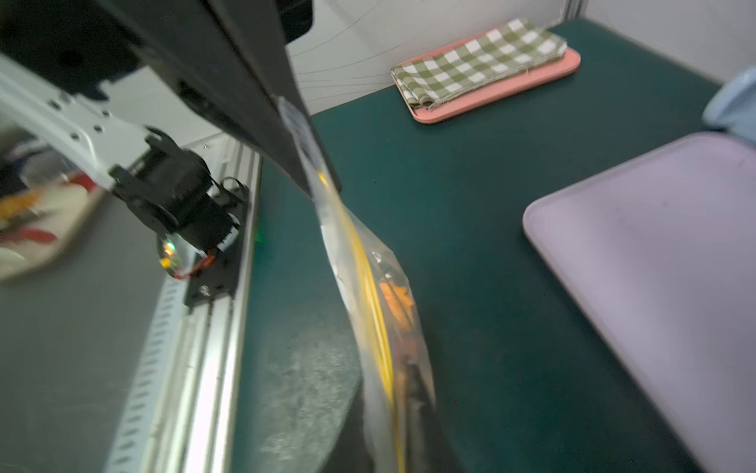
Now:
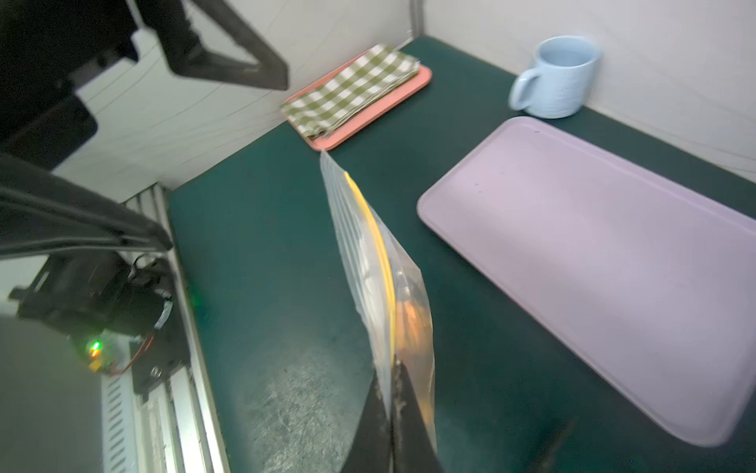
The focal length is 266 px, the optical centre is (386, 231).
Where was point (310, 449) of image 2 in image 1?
[313, 451]
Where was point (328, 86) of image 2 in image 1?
[448, 57]
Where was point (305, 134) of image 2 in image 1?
[409, 100]
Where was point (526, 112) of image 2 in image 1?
[727, 129]
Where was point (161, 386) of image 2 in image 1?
[205, 305]
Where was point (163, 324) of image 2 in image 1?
[226, 248]
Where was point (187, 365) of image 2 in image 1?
[231, 296]
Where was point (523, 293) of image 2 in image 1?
[670, 388]
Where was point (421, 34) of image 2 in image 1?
[577, 14]
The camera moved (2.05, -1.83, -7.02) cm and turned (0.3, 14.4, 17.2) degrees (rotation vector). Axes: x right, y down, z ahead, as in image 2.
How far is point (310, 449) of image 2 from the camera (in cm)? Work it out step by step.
In image 1: (313, 451)
Lens distortion: small, but non-square pixels can throw off triangulation
Estimated depth: about 29.3 cm
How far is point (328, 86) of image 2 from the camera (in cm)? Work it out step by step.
In image 1: (448, 57)
Lens distortion: small, but non-square pixels can throw off triangulation
Estimated depth: about 63.6 cm
